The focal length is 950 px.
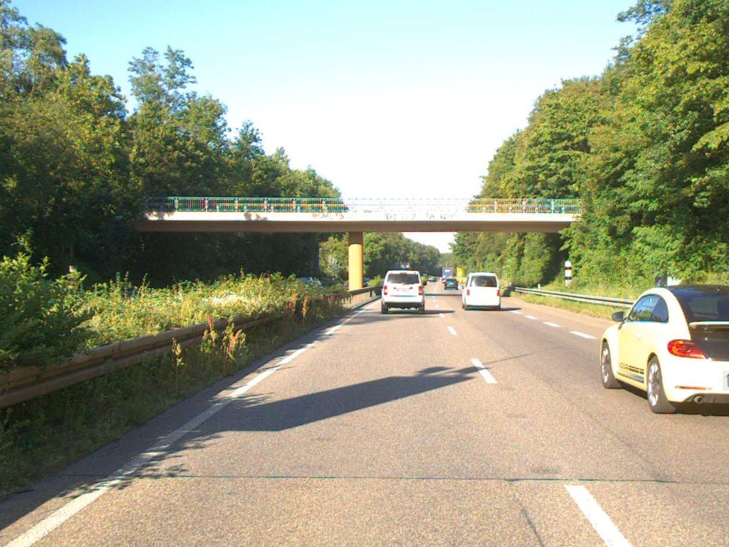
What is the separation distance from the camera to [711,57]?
28692 millimetres

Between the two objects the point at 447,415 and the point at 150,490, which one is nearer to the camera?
the point at 150,490

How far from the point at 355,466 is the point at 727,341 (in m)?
4.38

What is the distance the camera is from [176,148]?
80.7m

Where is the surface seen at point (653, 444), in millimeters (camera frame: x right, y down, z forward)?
(2683, 1517, 8705)

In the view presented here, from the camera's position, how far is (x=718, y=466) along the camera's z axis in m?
7.76

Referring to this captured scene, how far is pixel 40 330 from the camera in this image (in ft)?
26.2

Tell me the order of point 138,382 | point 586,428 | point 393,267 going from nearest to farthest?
point 586,428 < point 138,382 < point 393,267

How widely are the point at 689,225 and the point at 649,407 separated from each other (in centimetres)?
2924

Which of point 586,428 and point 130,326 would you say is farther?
point 130,326

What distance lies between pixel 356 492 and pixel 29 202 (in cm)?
4295

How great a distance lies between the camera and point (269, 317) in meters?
21.1

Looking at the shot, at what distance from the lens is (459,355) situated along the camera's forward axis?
18.6 meters

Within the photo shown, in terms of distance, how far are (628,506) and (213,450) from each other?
3681mm

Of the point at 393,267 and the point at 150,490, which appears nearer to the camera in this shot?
the point at 150,490

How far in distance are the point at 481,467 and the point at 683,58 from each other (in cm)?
2437

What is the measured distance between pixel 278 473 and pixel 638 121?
27087 mm

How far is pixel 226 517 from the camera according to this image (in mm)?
6201

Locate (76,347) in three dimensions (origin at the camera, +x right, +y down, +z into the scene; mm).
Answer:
(-2629, 639, 8830)

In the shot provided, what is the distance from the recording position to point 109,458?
804 cm

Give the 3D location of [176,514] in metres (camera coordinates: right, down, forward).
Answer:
(-1.20, 1.47, 6.14)

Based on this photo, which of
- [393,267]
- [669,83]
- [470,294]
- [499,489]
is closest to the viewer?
[499,489]

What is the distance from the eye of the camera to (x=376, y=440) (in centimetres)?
889
